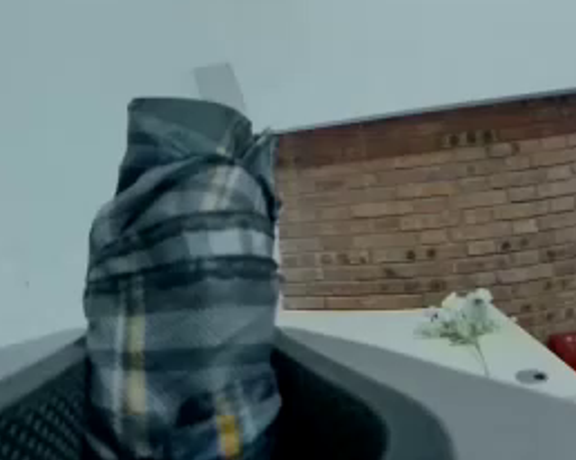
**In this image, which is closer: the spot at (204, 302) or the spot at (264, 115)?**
spot at (204, 302)

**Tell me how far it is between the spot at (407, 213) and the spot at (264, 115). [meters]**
0.67

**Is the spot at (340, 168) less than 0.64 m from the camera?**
Nope

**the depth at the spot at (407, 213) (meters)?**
1.35

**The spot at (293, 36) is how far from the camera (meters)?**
1.21

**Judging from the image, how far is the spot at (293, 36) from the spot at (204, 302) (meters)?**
1.37

